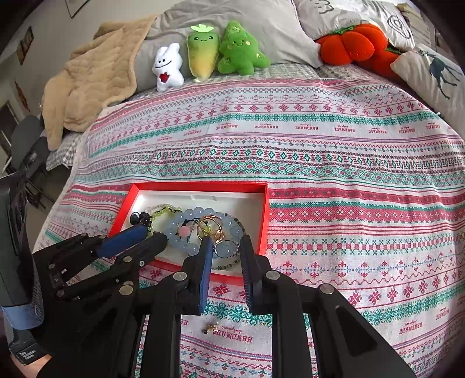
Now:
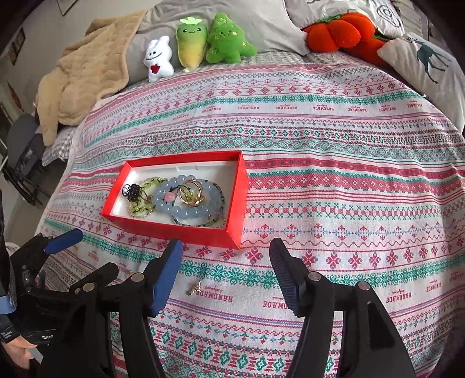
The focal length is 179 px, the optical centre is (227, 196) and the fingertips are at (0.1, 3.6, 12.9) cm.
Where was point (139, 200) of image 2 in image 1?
[149, 231]
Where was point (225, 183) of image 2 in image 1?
[248, 219]
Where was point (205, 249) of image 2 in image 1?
[223, 288]
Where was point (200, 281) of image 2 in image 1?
[217, 321]
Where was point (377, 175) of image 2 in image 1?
[398, 205]
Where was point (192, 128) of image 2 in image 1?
[206, 147]
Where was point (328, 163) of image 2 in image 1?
[352, 194]
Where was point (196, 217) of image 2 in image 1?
[215, 257]
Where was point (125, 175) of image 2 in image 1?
[132, 198]
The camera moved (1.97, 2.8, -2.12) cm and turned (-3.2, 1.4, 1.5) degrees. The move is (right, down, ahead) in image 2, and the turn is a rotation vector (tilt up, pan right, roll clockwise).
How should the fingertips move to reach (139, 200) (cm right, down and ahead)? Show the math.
Match in image 1: (149, 231)
Lens distortion: too large to triangulate
Depth ≈ 22.3 cm
Right of the camera ≈ -11.9 cm
Down from the camera ≈ 0.6 cm
Offset = (right, down, depth) - fingertips = (-11.9, 0.6, 22.3) - (0.1, 3.6, 12.9) = (-12.0, -3.0, 9.4) cm
Between the fingers? no
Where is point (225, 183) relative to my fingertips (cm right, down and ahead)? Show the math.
Match in image 1: (248, 219)
Lens distortion: small
Corrected for the turn = (248, 219) rotated by (3.2, -1.4, -1.5) degrees = (244, 208)
Parallax in y = 208 - 183 = 25 px
Pixels from centre = 208 - 196 = 12 px
Depth = (focal length × move down - pixels from centre × move ahead) / parallax = (179 × 2.8 - 12 × (-2.12)) / 25 = (501.2 - (-25.44)) / 25 = 526.64 / 25 = 21.1 cm
Right of the camera = (x - centre x) × depth / focal length = (225 - 227) × 21.1 / 179 = -0.2 cm
Down from the camera = (y - centre y) × depth / focal length = (183 - 196) × 21.1 / 179 = -1.5 cm
Offset = (right, down, depth) - fingertips = (-0.2, -1.5, 21.1) - (0.1, 3.6, 12.9) = (-0.3, -5.1, 8.2) cm
Between the fingers? no
